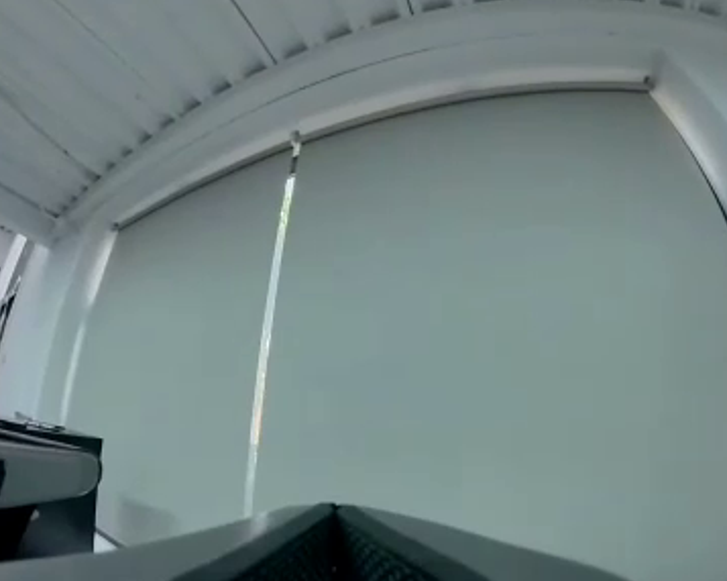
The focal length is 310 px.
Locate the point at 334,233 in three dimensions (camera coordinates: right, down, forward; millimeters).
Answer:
(-108, -223, 1206)

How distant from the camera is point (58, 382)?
4.677ft

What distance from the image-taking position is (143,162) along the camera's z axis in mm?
1738

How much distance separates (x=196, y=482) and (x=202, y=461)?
87mm

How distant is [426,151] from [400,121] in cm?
27.3

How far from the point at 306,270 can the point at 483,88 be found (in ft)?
3.730

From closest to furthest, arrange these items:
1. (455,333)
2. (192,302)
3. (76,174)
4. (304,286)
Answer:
1. (455,333)
2. (304,286)
3. (192,302)
4. (76,174)

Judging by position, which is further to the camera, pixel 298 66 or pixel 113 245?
pixel 113 245

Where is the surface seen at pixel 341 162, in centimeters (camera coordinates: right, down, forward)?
(-9.4, -58.3, 138.7)

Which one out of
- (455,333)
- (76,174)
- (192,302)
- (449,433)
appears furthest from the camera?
(76,174)

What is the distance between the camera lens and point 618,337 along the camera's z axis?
0.741 meters

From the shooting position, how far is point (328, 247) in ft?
3.886

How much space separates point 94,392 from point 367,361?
65.19 inches

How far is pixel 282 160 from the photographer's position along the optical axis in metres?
1.553

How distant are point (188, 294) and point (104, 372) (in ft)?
2.513

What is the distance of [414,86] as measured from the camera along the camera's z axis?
133.1cm

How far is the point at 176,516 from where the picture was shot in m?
0.867

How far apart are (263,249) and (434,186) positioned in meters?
0.734

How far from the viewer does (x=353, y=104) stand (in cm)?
141.9

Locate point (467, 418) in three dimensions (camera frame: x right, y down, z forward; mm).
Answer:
(289, 339, 773)

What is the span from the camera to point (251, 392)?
3.308ft

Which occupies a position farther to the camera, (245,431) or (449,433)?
(245,431)

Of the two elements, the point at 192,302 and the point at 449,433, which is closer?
the point at 449,433
